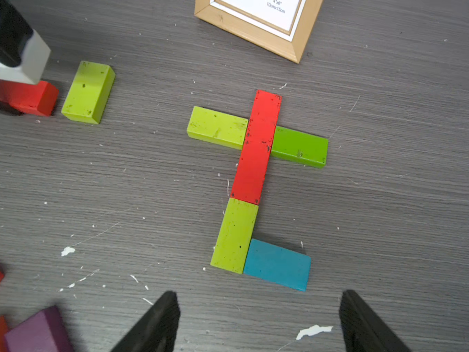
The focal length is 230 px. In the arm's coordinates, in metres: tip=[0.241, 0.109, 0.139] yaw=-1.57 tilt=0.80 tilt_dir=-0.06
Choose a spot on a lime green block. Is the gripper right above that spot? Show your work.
Lime green block: pixel (87, 98)
Going straight down, the gripper lands at: (256, 278)
Offset right in the picture ~ -0.175 m
Offset up in the picture ~ 0.156 m
Picture right, in the arm's axes = (cos(yaw), sin(yaw)) = (cos(-1.57), sin(-1.57)) = (0.001, -1.000)
Picture up, in the arm's axes = (-sin(yaw), cos(yaw)) = (1.000, 0.001)
Move = offset right * picture right + offset up * picture up = -0.175 * (0.001, -1.000) + 0.156 * (1.000, 0.001) = (0.156, 0.175) m
Goal = tip + move = (0.241, 0.109) + (0.156, 0.175) = (0.397, 0.284) m
Length of the move = sqrt(0.156**2 + 0.175**2) = 0.234 m
Lined up (within 0.02 m)? 0.234 >= 0.02, so no
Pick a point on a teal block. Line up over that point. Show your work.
Teal block: pixel (281, 266)
Going straight down, the gripper lands at: (256, 278)
Offset right in the picture ~ 0.022 m
Offset up in the picture ~ 0.009 m
Picture right, in the arm's axes = (cos(yaw), sin(yaw)) = (cos(-1.57), sin(-1.57)) = (0.001, -1.000)
Picture up, in the arm's axes = (-sin(yaw), cos(yaw)) = (1.000, 0.001)
Move = offset right * picture right + offset up * picture up = 0.022 * (0.001, -1.000) + 0.009 * (1.000, 0.001) = (0.009, -0.022) m
Goal = tip + move = (0.241, 0.109) + (0.009, -0.022) = (0.250, 0.087) m
Length of the move = sqrt(0.009**2 + (-0.022)**2) = 0.024 m
Lined up before the move (within 0.02 m)? 0.024 >= 0.02, so no
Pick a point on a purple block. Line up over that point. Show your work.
Purple block: pixel (41, 350)
Going straight down, the gripper lands at: (256, 278)
Offset right in the picture ~ -0.160 m
Offset up in the picture ~ -0.048 m
Picture right, in the arm's axes = (cos(yaw), sin(yaw)) = (cos(-1.57), sin(-1.57)) = (0.001, -1.000)
Picture up, in the arm's axes = (-sin(yaw), cos(yaw)) = (1.000, 0.001)
Move = offset right * picture right + offset up * picture up = -0.160 * (0.001, -1.000) + (-0.048) * (1.000, 0.001) = (-0.048, 0.160) m
Goal = tip + move = (0.241, 0.109) + (-0.048, 0.160) = (0.193, 0.269) m
Length of the move = sqrt((-0.048)**2 + 0.160**2) = 0.167 m
Lined up before the move (within 0.02 m)? 0.167 >= 0.02, so no
